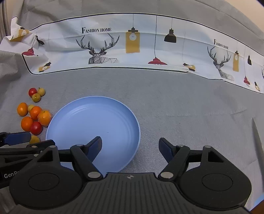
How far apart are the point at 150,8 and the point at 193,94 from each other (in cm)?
39.8

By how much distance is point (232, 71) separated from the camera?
516 mm

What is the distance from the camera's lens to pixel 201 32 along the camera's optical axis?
425mm

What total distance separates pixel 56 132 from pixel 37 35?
48.4 cm

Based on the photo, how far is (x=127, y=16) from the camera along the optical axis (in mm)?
404

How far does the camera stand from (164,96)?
1.142 feet

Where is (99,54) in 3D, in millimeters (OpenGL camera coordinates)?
(-136, 238, -481)

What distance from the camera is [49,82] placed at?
0.361 metres

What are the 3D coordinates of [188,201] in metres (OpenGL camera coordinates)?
(0.024, -0.039, -0.037)

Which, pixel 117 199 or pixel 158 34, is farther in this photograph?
pixel 158 34

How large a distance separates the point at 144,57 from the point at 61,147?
0.450 meters

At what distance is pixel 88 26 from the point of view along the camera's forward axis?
411 mm

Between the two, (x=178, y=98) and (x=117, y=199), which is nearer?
(x=117, y=199)

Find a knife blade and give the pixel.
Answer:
(258, 145)

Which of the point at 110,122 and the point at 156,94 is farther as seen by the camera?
the point at 156,94

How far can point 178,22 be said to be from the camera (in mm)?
412

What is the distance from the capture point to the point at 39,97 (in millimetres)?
294

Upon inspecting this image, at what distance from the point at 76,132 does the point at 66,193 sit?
22.8 centimetres
